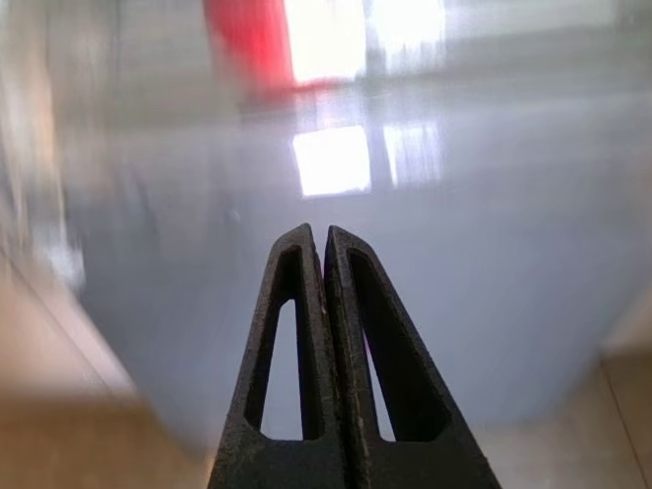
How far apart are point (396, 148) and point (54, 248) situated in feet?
0.98

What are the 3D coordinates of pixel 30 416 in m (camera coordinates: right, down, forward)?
(-0.492, 0.286, 1.002)

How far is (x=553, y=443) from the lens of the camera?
1041mm

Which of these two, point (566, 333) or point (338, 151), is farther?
point (566, 333)

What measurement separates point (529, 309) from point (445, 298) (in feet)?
0.35

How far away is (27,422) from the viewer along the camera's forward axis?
1.02 meters

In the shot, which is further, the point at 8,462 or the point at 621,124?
the point at 8,462

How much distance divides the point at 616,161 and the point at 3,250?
0.59 meters

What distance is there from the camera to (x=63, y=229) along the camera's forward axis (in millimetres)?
509

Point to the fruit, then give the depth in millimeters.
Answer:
(266, 18), 431 millimeters

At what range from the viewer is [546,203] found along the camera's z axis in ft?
1.87

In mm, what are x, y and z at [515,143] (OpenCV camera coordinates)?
(144, -77, 508)

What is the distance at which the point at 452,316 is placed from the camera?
709 millimetres

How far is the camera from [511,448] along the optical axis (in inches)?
40.89

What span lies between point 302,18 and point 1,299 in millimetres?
516

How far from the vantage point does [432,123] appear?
477 millimetres

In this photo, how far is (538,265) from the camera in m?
0.65

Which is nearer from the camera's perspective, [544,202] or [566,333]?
[544,202]
